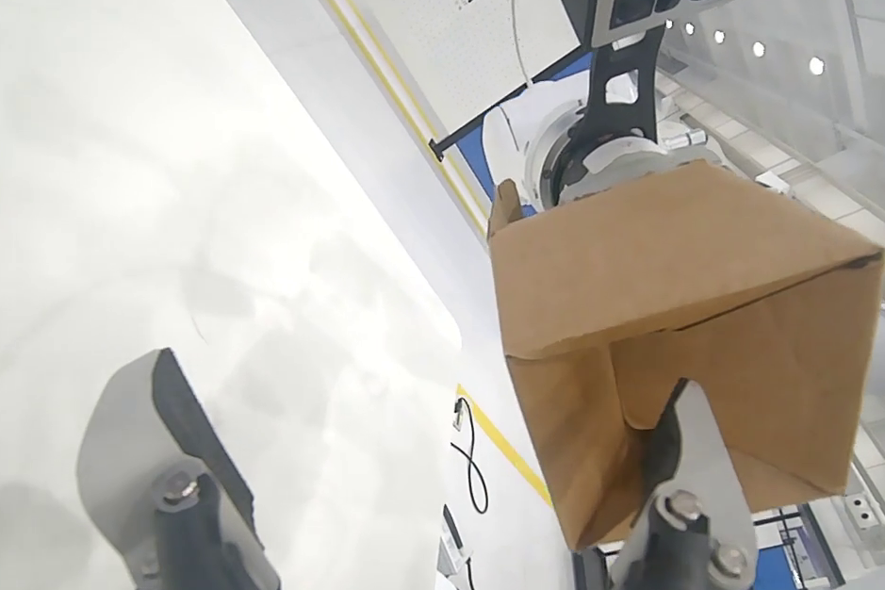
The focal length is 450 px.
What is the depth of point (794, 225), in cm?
9.9
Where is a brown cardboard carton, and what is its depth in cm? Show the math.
Pixel: (692, 271)
Opposite edges: (509, 369), (876, 320)
Apparent size = √((876 - 509)² + (369 - 320)²) = 370 px
True size ≈ 7.9 cm
Depth = focal length · true size / apparent size = 450 · 7.9 / 370 = 9.6 cm
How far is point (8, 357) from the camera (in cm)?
20.0
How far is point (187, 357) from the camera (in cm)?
28.2
